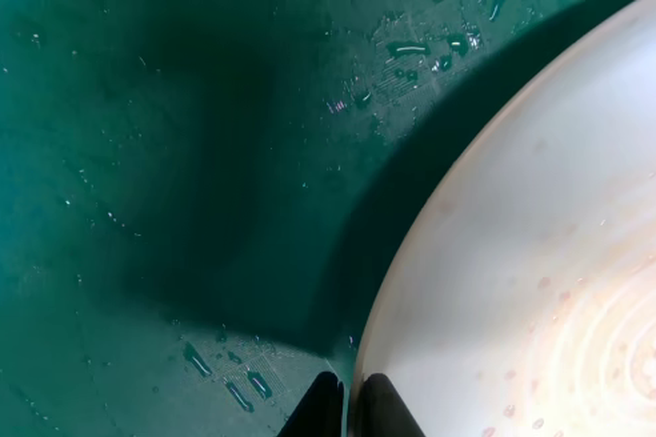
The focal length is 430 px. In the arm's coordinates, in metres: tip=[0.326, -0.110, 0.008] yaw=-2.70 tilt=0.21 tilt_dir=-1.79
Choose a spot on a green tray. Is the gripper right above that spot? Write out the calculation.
Green tray: pixel (98, 200)
Going straight down, the gripper lands at: (342, 360)
Gap right in the picture ~ -0.051 m
Gap up in the picture ~ 0.042 m
Picture right, in the arm's axes = (cos(yaw), sin(yaw)) = (cos(-2.70), sin(-2.70)) = (-0.904, -0.427)
Picture up, in the arm's axes = (-sin(yaw), cos(yaw)) = (0.427, -0.904)
Move = gap right * picture right + gap up * picture up = -0.051 * (-0.904, -0.427) + 0.042 * (0.427, -0.904) = (0.064, -0.016) m
Target = tip + move = (0.326, -0.110) + (0.064, -0.016) = (0.390, -0.126) m
Length of the move = sqrt(0.064**2 + (-0.016)**2) = 0.066 m
Lined up (within 0.02 m)? 0.066 >= 0.02, so no
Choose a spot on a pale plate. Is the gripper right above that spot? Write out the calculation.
Pale plate: pixel (591, 267)
Going straight down, the gripper lands at: (342, 360)
Gap right in the picture ~ 0.060 m
Gap up in the picture ~ 0.024 m
Picture right, in the arm's axes = (cos(yaw), sin(yaw)) = (cos(-2.70), sin(-2.70)) = (-0.904, -0.427)
Picture up, in the arm's axes = (-sin(yaw), cos(yaw)) = (0.427, -0.904)
Move = gap right * picture right + gap up * picture up = 0.060 * (-0.904, -0.427) + 0.024 * (0.427, -0.904) = (-0.044, -0.047) m
Target = tip + move = (0.326, -0.110) + (-0.044, -0.047) = (0.282, -0.157) m
Length of the move = sqrt((-0.044)**2 + (-0.047)**2) = 0.064 m
Lined up (within 0.02 m)? 0.064 >= 0.02, so no
